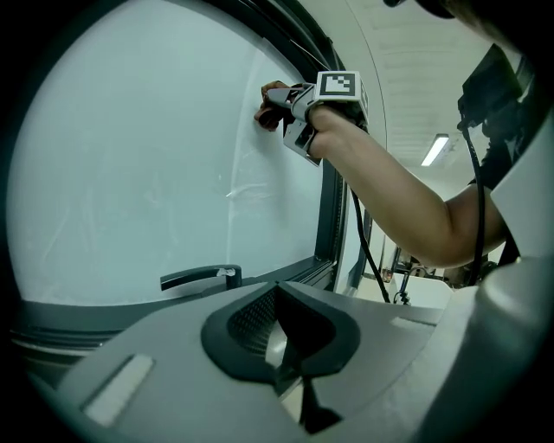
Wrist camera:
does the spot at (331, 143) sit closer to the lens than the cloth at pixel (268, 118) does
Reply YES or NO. YES
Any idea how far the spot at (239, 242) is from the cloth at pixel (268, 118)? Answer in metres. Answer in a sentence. The Euclidean distance from the spot at (239, 242) to the cloth at pixel (268, 118) measures 0.261 m.
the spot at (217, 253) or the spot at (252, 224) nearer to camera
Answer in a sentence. Of the spot at (217, 253) and the spot at (252, 224), the shallower in depth is the spot at (217, 253).
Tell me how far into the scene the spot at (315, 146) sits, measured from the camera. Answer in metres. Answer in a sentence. The camera sees the spot at (315, 146) at a depth of 0.188 m.
